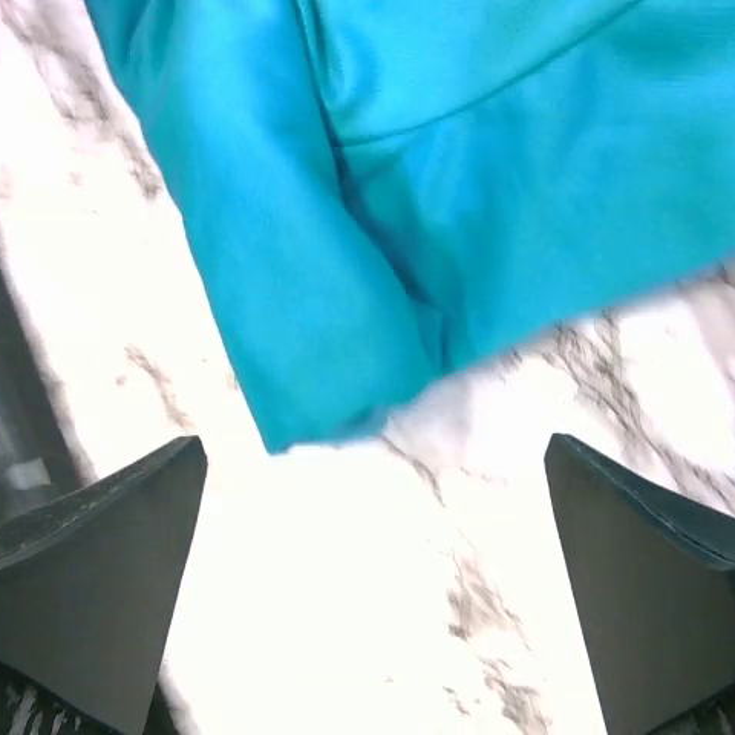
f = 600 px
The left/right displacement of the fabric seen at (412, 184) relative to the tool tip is 0.5 inches to the right.
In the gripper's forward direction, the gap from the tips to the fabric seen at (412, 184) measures 3.8 inches.
